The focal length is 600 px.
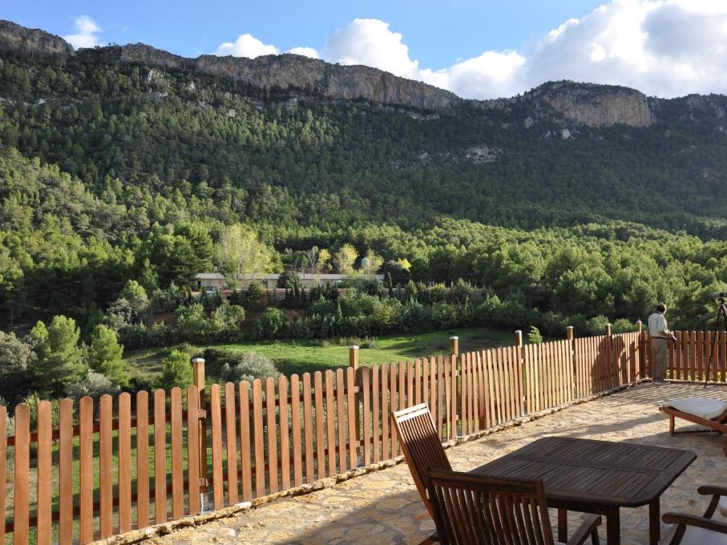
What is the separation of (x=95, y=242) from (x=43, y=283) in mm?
14197

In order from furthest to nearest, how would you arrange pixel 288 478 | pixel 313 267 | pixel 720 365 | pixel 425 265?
pixel 313 267
pixel 425 265
pixel 720 365
pixel 288 478

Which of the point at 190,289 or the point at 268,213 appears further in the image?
the point at 268,213

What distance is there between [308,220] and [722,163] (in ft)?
169

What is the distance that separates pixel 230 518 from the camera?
413 centimetres

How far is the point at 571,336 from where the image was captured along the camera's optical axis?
8796 millimetres

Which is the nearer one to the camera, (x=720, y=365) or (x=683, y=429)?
(x=683, y=429)

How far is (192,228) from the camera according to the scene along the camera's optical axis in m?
60.1

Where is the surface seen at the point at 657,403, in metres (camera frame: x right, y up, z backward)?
(4.26, -1.90, -8.66)

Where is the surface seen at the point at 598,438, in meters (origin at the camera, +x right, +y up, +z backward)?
(2.58, -1.83, -6.56)

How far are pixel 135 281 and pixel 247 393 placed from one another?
1843 inches

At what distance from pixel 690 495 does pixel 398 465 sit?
7.81 feet

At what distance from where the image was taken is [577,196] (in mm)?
68992

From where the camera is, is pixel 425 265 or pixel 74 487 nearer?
pixel 74 487

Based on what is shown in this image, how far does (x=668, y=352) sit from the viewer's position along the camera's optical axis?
35.1ft

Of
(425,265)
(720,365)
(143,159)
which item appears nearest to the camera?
(720,365)

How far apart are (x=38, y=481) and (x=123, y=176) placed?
7633 centimetres

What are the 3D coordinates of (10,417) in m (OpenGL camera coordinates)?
(-16.00, -6.56, -26.97)

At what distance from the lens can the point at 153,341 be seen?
39341 millimetres

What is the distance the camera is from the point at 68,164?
235 feet

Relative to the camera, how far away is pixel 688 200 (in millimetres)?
64542

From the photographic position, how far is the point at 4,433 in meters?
3.17

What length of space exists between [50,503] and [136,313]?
43.9 m
